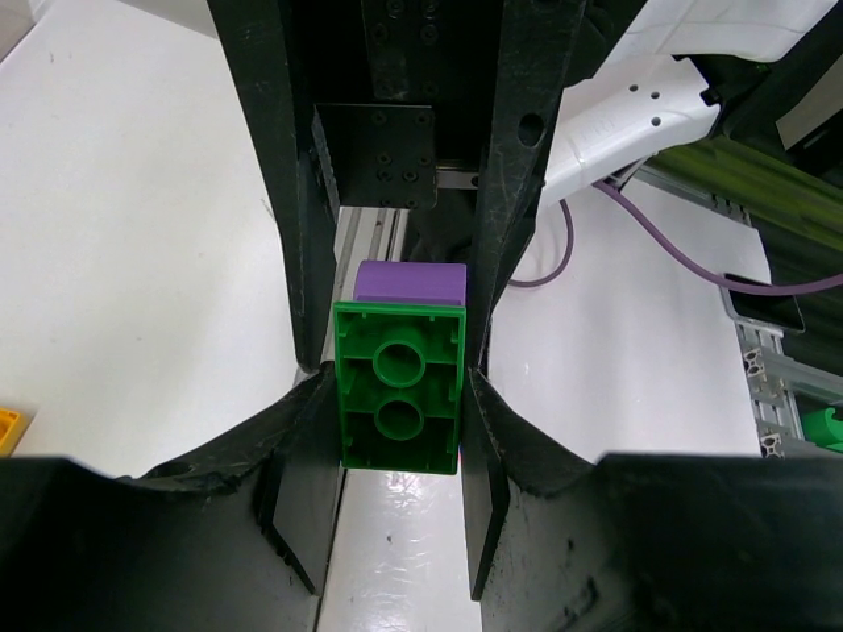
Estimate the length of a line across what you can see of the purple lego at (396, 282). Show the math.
Physical span: about 3.1 cm
Edge pixels: (356, 281), (465, 285)
Apparent span = sqrt((465 - 356)^2 + (285 - 281)^2) = 109 px
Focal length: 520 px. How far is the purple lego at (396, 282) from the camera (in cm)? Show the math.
Depth = focal length * physical span / apparent span = 520 * 3.1 / 109 = 14.8 cm
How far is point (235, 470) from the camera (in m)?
0.07
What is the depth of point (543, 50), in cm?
13.4
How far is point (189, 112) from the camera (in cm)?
56.7
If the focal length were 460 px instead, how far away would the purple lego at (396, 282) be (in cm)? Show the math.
Depth = focal length * physical span / apparent span = 460 * 3.1 / 109 = 13.1 cm
